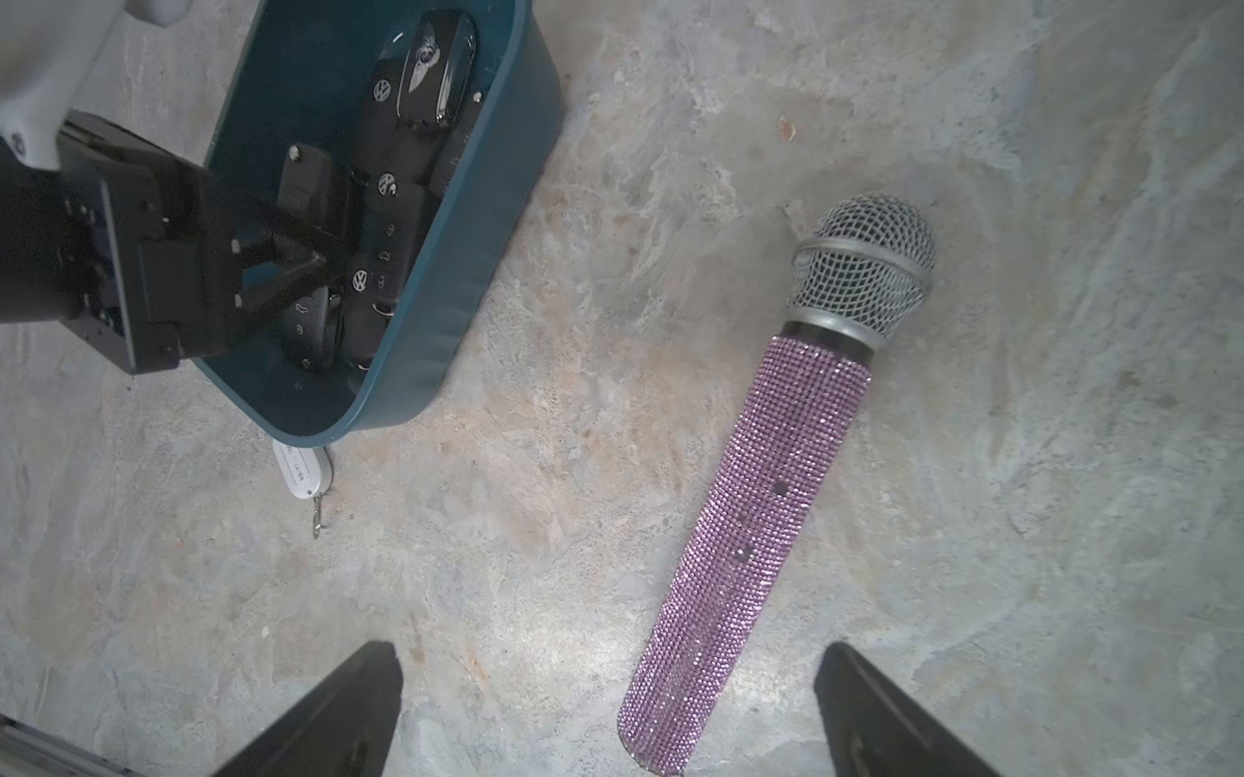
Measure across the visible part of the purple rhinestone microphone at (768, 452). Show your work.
Actual span ~ 23.8 cm
Edges: (622, 740), (898, 199)
Span in the image = sqrt((898 - 622)**2 + (740 - 199)**2) = 607 px
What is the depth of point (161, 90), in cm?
37.9
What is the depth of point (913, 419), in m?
0.191
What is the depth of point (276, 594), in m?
0.321
